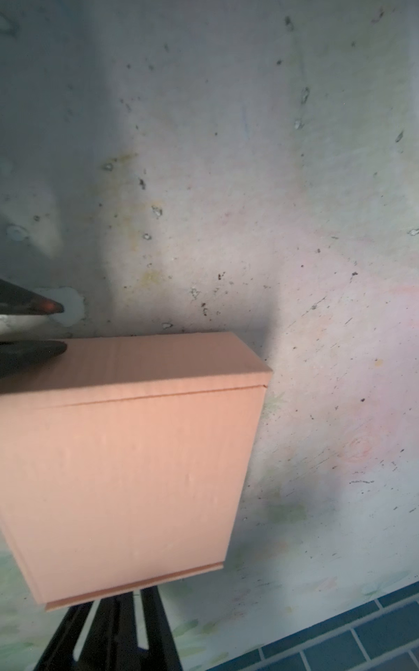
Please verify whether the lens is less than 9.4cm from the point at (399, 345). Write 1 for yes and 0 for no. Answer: 0
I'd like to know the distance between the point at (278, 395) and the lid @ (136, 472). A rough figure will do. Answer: A string stretched from the point at (278, 395) to the lid @ (136, 472) would measure 10cm.
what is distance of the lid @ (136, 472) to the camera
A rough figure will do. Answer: The z-distance from the camera to the lid @ (136, 472) is 11cm.
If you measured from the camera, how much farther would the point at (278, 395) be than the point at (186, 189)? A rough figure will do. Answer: The distance from the camera to the point at (278, 395) exceeds that to the point at (186, 189) by 6cm.
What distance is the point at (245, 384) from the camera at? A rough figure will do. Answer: Seen from the camera, the point at (245, 384) lies at a depth of 10cm.
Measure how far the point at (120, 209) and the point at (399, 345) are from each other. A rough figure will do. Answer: The direct distance between the point at (120, 209) and the point at (399, 345) works out to 19cm.
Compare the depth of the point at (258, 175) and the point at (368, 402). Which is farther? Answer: Of the point at (258, 175) and the point at (368, 402), the camera is farther from the point at (368, 402).
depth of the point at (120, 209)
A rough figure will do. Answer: The point at (120, 209) has a depth from the camera of 10cm.
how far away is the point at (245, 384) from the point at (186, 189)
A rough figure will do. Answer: In the real scene, the point at (186, 189) and the point at (245, 384) are separated by 9cm, point to point.
